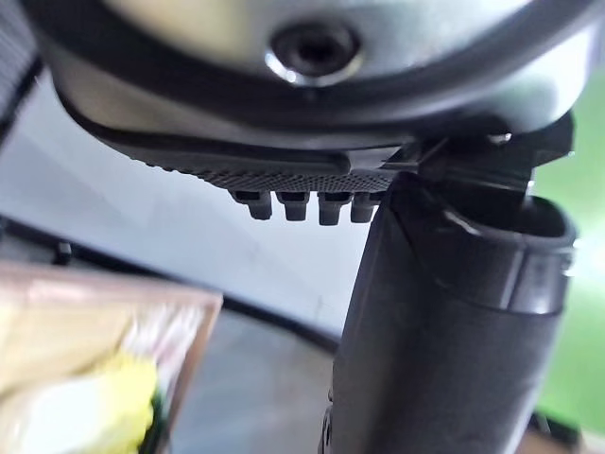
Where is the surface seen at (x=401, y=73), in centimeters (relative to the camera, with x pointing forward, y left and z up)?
(4.6, -1.4, 2.7)

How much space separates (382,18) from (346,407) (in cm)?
7.7

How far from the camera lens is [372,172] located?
0.071m

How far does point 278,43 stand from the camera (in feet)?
0.140

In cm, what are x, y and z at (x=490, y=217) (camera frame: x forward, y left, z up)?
(5.2, -3.2, 0.5)

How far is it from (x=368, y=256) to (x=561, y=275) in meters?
0.033

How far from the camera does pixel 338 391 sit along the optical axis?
0.073 metres

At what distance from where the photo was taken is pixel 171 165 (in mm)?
67

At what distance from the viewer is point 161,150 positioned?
59 millimetres

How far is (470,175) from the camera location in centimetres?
5.5

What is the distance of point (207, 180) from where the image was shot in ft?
0.263

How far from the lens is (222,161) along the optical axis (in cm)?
6.3

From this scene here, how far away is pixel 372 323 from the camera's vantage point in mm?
60

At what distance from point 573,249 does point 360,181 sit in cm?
4.6

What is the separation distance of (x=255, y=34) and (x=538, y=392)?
0.256 feet

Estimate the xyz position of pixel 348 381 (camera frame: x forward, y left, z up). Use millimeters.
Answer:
(68, -8, -34)
